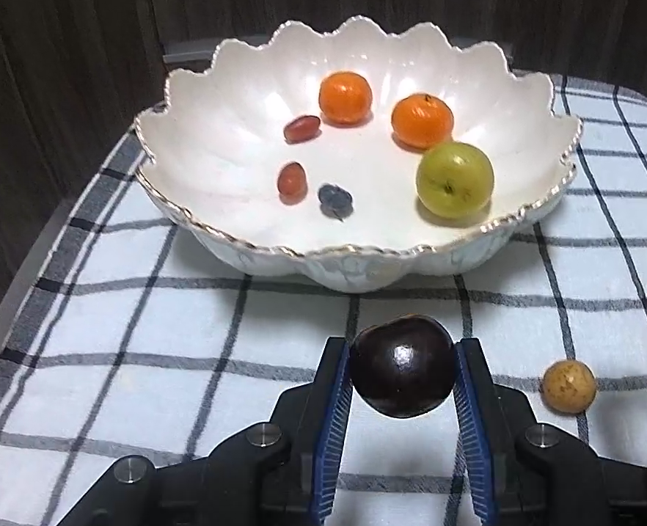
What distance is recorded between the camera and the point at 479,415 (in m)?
0.082

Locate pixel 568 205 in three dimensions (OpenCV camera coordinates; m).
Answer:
(0.174, -0.041, 0.286)

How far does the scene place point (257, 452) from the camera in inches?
2.95

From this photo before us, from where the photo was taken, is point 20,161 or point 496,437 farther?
point 20,161

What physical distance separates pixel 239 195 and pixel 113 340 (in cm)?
12.6

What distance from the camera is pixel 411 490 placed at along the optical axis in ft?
0.574

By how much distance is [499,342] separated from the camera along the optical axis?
8.70 inches

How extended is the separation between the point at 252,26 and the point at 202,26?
0.087m

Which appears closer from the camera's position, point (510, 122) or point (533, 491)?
point (533, 491)

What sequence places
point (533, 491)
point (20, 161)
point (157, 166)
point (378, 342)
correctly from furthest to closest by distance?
point (20, 161) > point (157, 166) > point (378, 342) > point (533, 491)

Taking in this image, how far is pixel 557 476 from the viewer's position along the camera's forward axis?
2.38 inches

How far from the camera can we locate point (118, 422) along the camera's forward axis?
0.203m

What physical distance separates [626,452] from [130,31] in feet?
2.779

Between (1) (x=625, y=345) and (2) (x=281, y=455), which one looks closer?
(2) (x=281, y=455)

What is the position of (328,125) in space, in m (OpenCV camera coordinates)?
(0.002, -0.111, 0.352)

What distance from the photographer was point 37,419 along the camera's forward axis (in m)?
0.202

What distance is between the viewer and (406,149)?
32.6 cm

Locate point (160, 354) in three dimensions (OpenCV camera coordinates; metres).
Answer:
(-0.089, 0.049, 0.230)

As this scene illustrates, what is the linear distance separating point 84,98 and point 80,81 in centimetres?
3.8

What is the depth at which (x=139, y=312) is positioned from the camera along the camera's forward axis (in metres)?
0.249

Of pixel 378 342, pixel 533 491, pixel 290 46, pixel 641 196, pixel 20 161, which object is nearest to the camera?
pixel 533 491

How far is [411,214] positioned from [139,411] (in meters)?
0.199

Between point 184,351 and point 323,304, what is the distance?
81 mm
